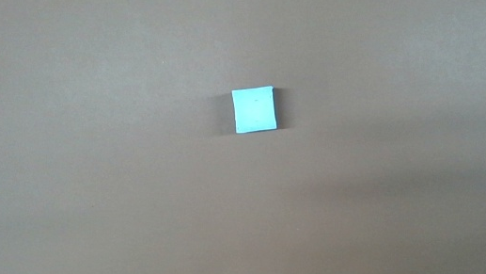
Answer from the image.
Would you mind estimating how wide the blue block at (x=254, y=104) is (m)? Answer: 0.057
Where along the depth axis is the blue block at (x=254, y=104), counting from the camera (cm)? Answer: 52.8
